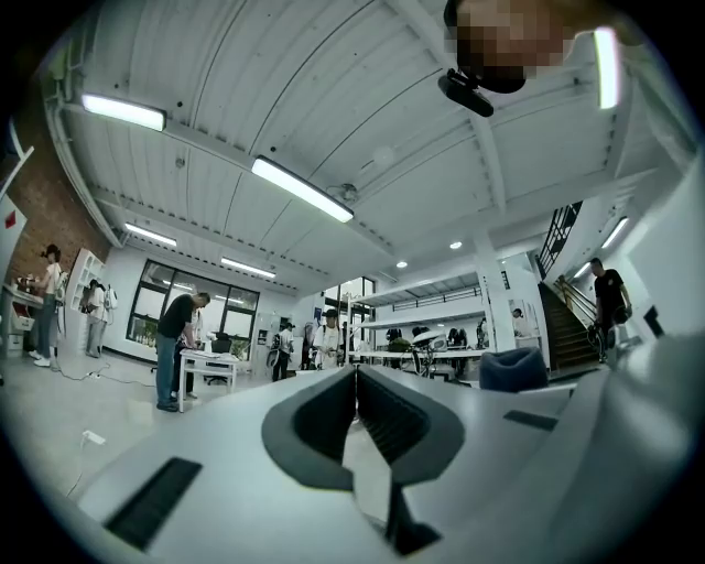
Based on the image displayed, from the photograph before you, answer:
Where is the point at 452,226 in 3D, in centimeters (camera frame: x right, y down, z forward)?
(158.2, -90.6, 234.1)

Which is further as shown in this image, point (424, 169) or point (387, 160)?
point (424, 169)

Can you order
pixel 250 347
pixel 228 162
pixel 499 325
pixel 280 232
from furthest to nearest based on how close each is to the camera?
1. pixel 250 347
2. pixel 280 232
3. pixel 499 325
4. pixel 228 162

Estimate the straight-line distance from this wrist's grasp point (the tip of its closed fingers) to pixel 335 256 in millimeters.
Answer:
3483

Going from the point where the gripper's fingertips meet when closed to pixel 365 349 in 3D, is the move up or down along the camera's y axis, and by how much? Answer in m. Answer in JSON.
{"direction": "down", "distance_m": 1.015}

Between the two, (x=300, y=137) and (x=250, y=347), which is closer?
(x=300, y=137)

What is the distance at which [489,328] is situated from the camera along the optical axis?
1.290 meters

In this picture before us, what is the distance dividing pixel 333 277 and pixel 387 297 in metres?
2.110

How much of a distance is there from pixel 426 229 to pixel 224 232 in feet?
12.248

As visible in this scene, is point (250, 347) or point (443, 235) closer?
point (443, 235)

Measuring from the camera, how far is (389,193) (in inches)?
76.71

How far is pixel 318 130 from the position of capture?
4.039 feet

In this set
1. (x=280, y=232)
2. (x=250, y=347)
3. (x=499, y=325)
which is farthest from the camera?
(x=250, y=347)

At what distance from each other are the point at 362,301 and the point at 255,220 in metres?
2.280

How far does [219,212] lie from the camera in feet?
7.061

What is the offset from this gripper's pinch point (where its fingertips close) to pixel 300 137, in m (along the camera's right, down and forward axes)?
(-0.528, -1.494, 1.169)

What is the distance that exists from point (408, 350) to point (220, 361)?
244.8cm

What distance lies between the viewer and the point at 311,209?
225.4cm

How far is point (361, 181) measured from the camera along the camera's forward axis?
5.907 feet

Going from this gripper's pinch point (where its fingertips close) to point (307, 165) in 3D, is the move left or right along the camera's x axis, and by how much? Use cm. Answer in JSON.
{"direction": "left", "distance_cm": 51.3}

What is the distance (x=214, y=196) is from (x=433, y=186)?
10.007 ft

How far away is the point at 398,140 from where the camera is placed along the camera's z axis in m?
1.303

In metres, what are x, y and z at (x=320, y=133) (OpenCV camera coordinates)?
(-0.318, -1.441, 1.262)

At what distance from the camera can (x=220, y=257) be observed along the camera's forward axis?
3.539 metres

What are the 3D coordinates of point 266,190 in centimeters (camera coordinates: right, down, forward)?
(-115.0, -123.3, 187.8)

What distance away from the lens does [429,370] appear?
5.438 feet

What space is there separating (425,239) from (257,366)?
5.078 meters
